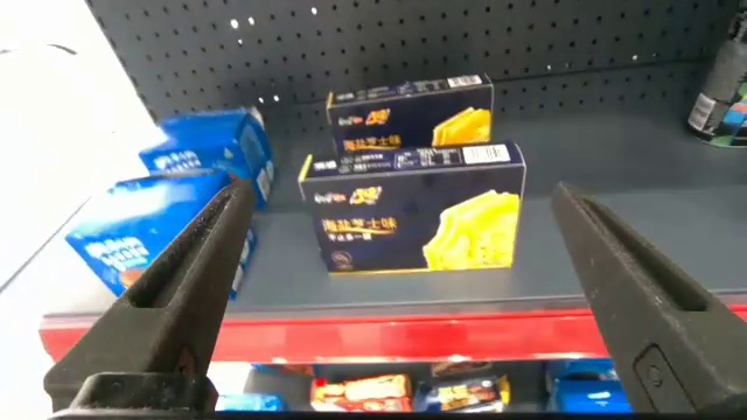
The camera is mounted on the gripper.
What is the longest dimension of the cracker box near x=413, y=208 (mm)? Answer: 158
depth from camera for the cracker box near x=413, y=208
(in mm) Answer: 291
